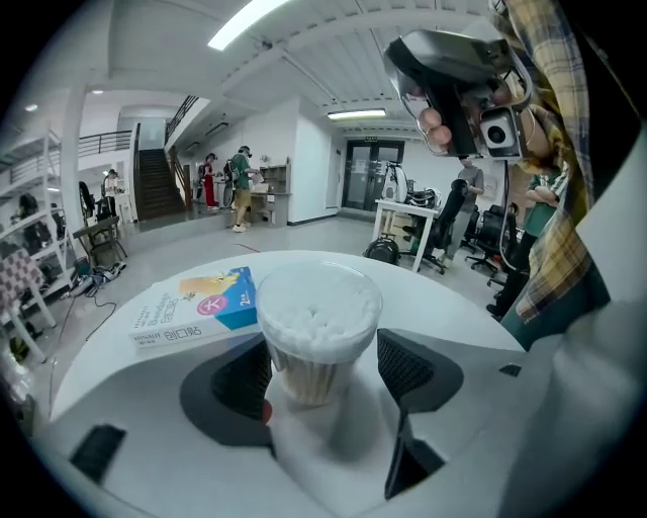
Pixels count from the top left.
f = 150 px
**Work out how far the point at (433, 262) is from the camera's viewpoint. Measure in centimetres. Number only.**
180.6

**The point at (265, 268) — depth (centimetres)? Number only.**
24.2

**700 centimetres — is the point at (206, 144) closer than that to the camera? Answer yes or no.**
Yes

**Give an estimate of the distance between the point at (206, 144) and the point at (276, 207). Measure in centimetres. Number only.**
439.9

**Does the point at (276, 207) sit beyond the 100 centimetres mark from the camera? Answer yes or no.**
Yes

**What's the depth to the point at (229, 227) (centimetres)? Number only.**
294.6

